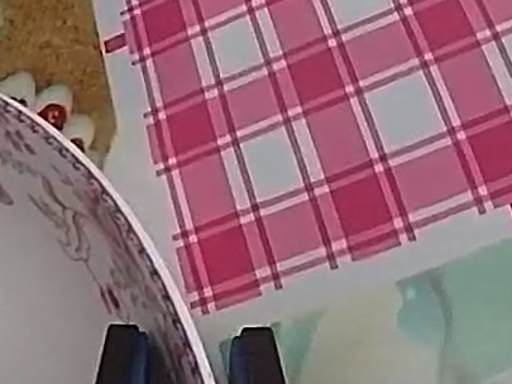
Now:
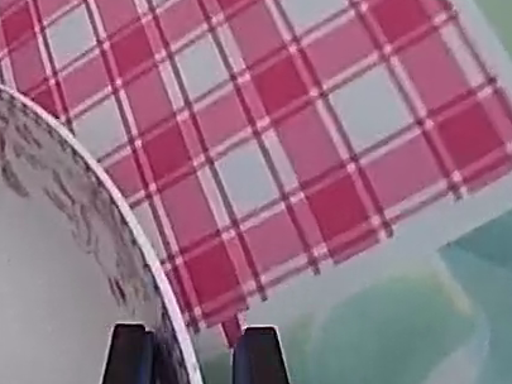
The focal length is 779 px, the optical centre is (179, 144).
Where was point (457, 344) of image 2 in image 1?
out of view
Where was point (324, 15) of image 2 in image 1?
out of view
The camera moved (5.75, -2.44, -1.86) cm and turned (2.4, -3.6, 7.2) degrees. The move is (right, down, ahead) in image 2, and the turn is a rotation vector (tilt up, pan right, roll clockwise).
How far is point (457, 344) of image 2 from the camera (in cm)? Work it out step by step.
Same point in image 1: out of view, so can't triangulate
Estimated depth ≈ 11.5 cm
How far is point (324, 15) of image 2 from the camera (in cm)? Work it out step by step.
Same point in image 1: out of view, so can't triangulate
Estimated depth ≈ 14.5 cm
